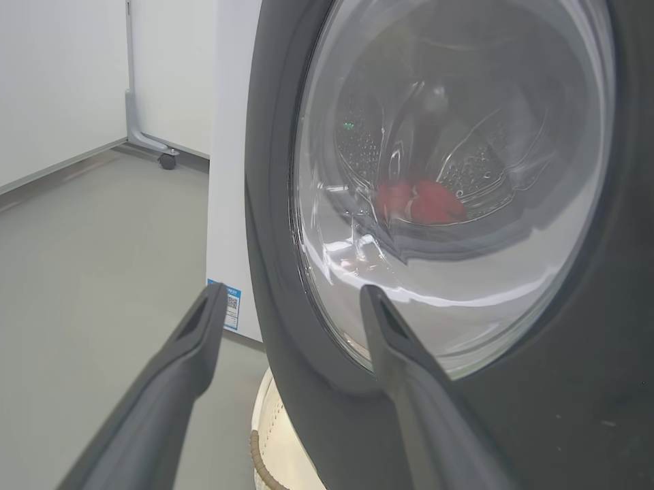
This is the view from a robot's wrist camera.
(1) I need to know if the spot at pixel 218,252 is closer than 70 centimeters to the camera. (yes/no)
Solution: yes
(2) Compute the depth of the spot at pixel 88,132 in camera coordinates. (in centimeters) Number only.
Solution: 84.4
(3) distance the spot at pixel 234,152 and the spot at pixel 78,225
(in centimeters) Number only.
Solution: 56.5
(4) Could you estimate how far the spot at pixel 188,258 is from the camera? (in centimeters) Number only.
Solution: 75.4
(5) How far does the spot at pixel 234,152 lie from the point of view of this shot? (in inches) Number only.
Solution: 16.5
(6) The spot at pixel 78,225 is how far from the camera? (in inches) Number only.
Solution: 28.9
